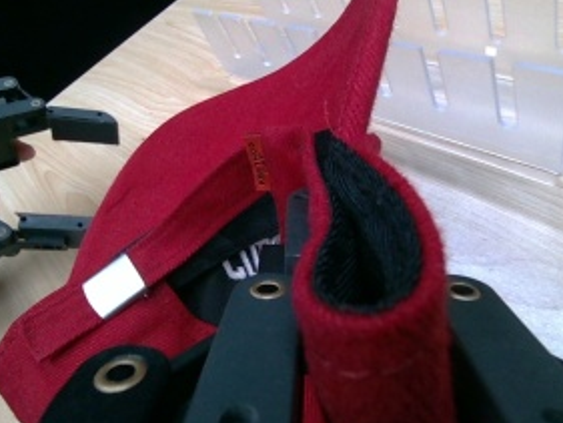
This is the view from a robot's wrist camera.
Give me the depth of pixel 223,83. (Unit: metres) 0.40m
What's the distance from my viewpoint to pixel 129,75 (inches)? 19in
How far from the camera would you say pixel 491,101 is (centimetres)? 21cm
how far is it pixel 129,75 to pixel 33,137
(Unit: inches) 5in
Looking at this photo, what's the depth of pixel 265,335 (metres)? 0.07m
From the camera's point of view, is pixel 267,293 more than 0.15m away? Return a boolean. false
